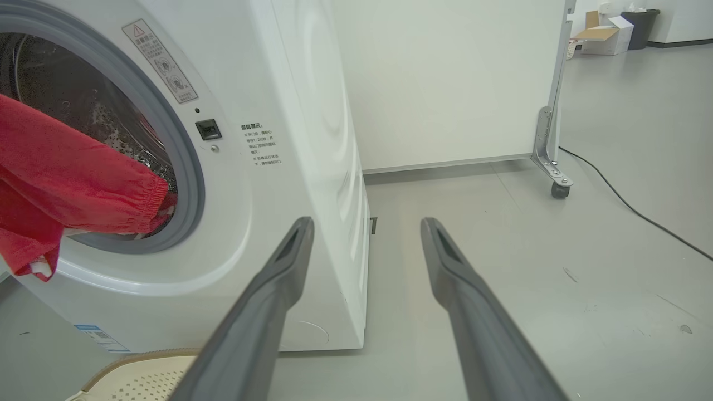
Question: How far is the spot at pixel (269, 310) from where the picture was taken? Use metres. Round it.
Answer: 0.07 m

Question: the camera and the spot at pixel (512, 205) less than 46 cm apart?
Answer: no

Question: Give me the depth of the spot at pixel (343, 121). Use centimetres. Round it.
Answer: 52 cm

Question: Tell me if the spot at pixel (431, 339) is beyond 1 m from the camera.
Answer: no

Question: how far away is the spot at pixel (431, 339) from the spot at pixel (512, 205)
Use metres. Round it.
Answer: 0.49 m

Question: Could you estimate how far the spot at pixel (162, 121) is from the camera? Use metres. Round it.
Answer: 0.27 m

